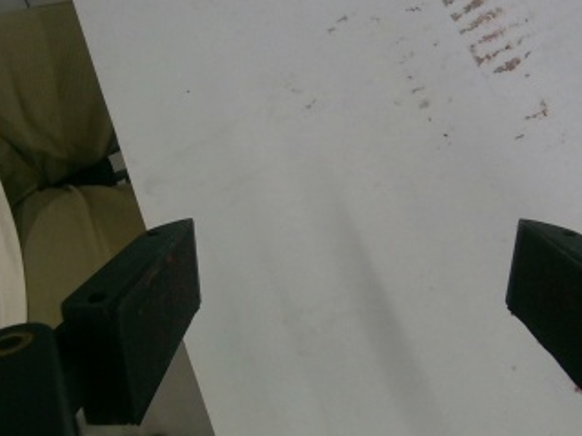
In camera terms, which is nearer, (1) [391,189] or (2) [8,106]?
(1) [391,189]

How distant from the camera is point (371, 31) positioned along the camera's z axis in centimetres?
24.1

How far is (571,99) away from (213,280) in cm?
23.2

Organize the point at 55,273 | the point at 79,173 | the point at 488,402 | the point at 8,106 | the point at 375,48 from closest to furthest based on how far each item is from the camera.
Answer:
the point at 488,402, the point at 375,48, the point at 55,273, the point at 8,106, the point at 79,173

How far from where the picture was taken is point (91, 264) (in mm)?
352

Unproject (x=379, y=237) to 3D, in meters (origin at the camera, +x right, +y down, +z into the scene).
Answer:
(0.050, 0.011, 0.221)

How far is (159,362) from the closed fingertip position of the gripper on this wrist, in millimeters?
57

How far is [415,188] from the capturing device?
0.222m

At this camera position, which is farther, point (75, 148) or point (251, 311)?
point (75, 148)

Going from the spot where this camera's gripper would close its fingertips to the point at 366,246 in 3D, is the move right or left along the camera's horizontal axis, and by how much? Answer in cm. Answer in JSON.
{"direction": "right", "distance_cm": 2.7}

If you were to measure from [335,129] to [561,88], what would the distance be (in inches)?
5.21

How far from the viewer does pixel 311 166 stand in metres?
0.235

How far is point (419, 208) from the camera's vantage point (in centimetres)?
22.0

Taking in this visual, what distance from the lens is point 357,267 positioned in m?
0.221

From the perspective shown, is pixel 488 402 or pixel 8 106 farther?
pixel 8 106

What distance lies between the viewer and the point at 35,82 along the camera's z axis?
1.283 feet

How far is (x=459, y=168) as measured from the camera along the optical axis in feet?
0.721

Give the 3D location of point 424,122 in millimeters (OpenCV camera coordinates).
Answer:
(79, -56, 227)

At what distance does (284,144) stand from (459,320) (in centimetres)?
14.1

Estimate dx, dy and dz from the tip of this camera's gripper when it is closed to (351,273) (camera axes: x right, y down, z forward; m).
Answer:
(0.018, 0.025, 0.109)

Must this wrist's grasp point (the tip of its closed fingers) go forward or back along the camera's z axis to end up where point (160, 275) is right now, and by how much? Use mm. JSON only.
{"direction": "back", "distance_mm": 32}

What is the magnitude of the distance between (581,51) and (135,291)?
0.883 feet

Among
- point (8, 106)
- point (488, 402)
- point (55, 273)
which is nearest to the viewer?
point (488, 402)

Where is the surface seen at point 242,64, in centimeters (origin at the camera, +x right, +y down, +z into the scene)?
(-3.0, -9.8, 25.3)

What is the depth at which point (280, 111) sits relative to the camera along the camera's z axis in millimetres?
243

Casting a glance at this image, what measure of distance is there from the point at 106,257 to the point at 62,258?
0.033 metres
